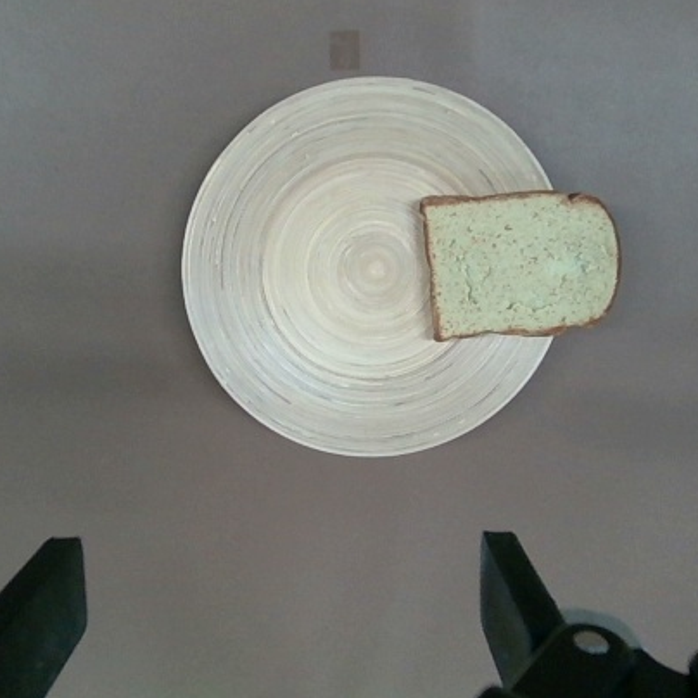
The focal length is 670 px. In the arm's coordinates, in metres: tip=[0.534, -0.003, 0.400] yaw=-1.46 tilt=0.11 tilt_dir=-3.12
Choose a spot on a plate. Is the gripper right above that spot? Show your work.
Plate: pixel (304, 270)
Where the gripper would land: (320, 274)
Gap right in the picture ~ -0.013 m
Gap up in the picture ~ 0.004 m
Picture right, in the arm's axes = (cos(yaw), sin(yaw)) = (cos(-1.46), sin(-1.46)) = (0.111, -0.994)
Picture up, in the arm's axes = (-sin(yaw), cos(yaw)) = (0.994, 0.111)
Move = gap right * picture right + gap up * picture up = -0.013 * (0.111, -0.994) + 0.004 * (0.994, 0.111) = (0.003, 0.013) m
Target = tip + move = (0.534, -0.003) + (0.003, 0.013) = (0.537, 0.010) m
Distance to move = sqrt(0.003**2 + 0.013**2) = 0.013 m
Lined up (within 0.02 m)? 0.013 < 0.02, so yes
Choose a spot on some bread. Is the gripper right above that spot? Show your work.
Bread: pixel (520, 266)
Where the gripper would land: (320, 274)
Gap right in the picture ~ 0.153 m
Gap up in the picture ~ 0.010 m
Picture right, in the arm's axes = (cos(yaw), sin(yaw)) = (cos(-1.46), sin(-1.46)) = (0.111, -0.994)
Picture up, in the arm's axes = (-sin(yaw), cos(yaw)) = (0.994, 0.111)
Move = gap right * picture right + gap up * picture up = 0.153 * (0.111, -0.994) + 0.010 * (0.994, 0.111) = (0.027, -0.151) m
Target = tip + move = (0.534, -0.003) + (0.027, -0.151) = (0.561, -0.154) m
Distance to move = sqrt(0.027**2 + (-0.151)**2) = 0.153 m
Lined up (within 0.02 m)? 0.153 >= 0.02, so no
